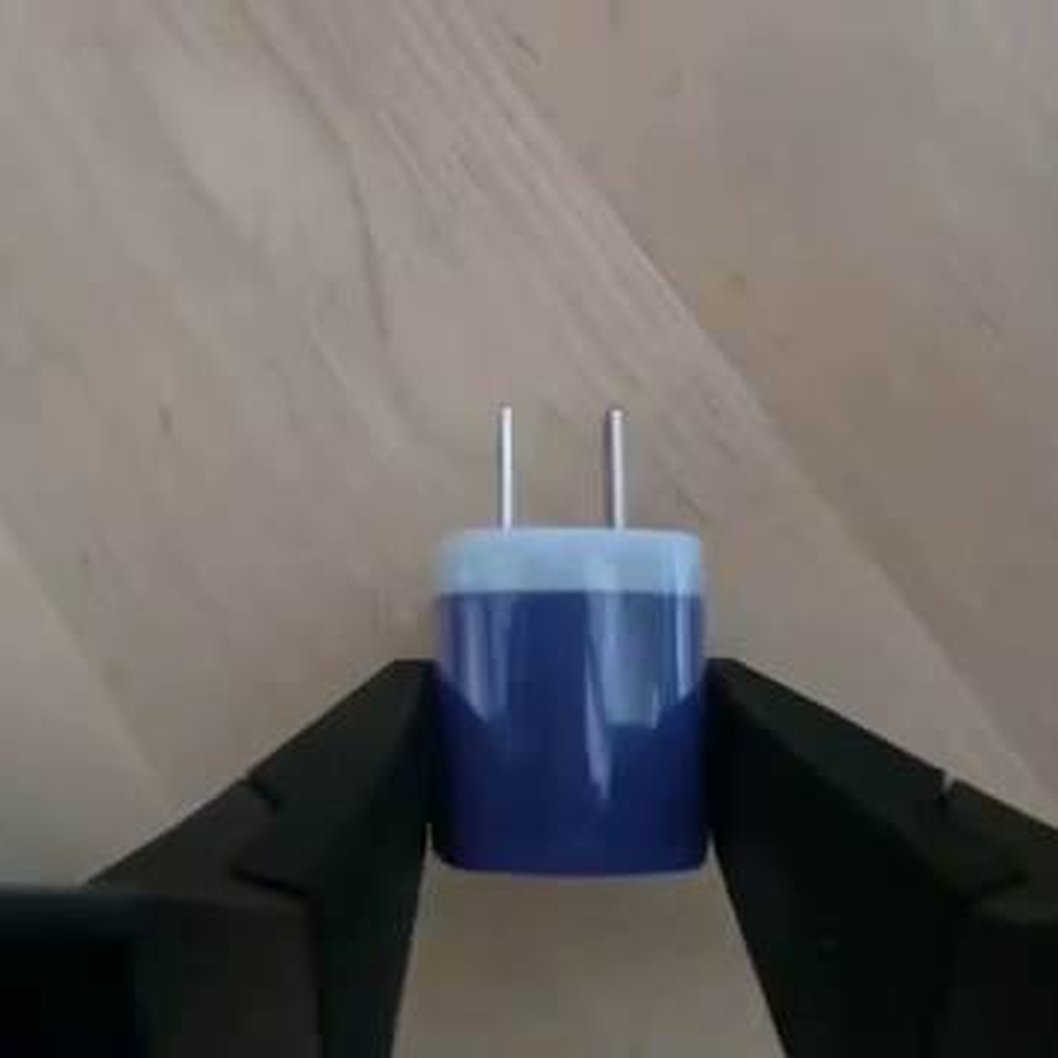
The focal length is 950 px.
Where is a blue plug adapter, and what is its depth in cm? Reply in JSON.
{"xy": [571, 697], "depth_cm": 9.3}
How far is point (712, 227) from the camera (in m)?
0.138
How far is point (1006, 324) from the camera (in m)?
0.137
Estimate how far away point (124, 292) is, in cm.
13.2
